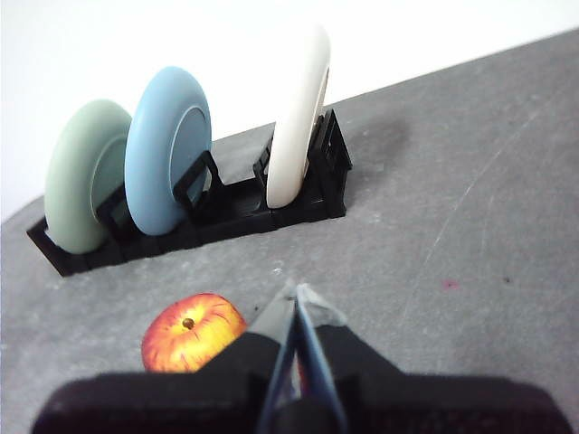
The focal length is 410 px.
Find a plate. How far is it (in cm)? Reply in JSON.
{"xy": [169, 135], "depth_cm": 41.3}
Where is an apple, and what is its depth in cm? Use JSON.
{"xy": [200, 325], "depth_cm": 25.8}
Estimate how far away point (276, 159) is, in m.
0.366
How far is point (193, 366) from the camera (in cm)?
24.3
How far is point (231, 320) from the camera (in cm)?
26.4
